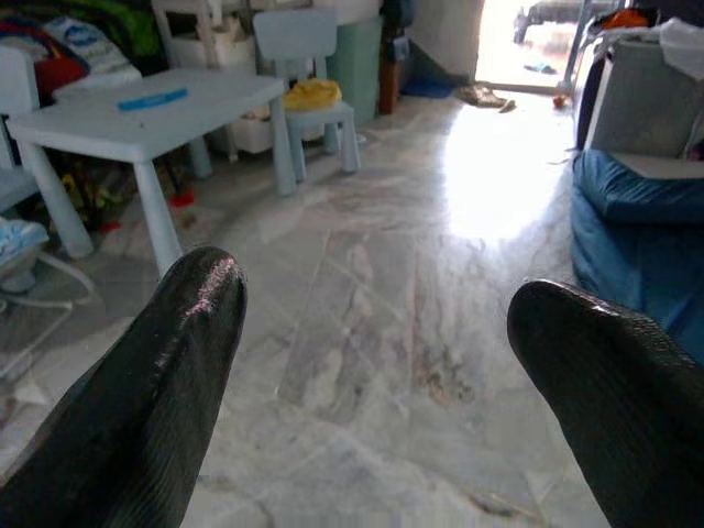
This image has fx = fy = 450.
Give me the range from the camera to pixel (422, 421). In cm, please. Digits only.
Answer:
96.2
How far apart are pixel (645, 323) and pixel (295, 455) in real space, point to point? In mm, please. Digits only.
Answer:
925
